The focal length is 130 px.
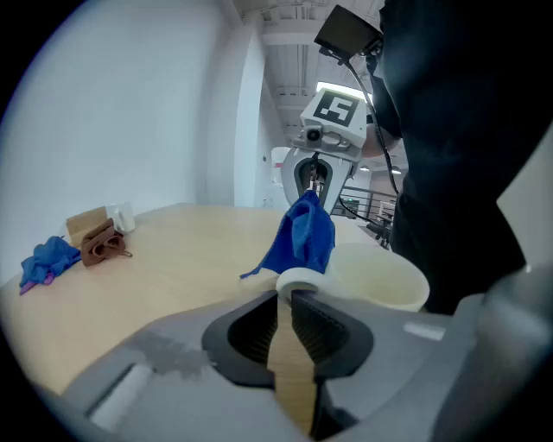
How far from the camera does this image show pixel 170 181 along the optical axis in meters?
0.570

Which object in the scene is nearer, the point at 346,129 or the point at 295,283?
the point at 295,283

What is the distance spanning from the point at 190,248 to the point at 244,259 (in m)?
0.122

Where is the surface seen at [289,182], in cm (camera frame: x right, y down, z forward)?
(1.5, -5.3, 16.9)

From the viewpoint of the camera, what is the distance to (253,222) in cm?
42.1

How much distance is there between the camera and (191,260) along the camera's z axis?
20.8cm

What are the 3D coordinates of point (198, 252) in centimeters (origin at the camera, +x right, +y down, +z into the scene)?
(-16.0, 6.1, 23.4)

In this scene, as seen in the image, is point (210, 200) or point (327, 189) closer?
point (327, 189)

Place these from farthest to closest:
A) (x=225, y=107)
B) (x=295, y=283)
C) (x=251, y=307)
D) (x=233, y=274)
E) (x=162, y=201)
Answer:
(x=225, y=107) → (x=162, y=201) → (x=233, y=274) → (x=295, y=283) → (x=251, y=307)

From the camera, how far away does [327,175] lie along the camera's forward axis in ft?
0.538

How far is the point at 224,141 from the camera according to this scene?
0.770 m

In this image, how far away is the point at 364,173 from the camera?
135.52 inches

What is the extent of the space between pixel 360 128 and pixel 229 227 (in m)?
0.368

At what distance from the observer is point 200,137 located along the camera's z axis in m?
0.697

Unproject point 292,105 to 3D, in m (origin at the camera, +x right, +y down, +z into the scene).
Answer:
(0.355, -2.927, 2.615)

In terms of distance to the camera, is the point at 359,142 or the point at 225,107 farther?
the point at 225,107

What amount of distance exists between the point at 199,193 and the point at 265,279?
85.1 cm

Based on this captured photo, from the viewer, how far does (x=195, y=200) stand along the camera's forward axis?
2.558ft

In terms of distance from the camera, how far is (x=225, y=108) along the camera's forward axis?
693mm

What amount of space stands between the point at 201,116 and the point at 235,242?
930 millimetres

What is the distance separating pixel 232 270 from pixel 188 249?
4.55 inches

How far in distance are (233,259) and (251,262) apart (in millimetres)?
33

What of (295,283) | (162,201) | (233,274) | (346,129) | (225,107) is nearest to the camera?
(295,283)
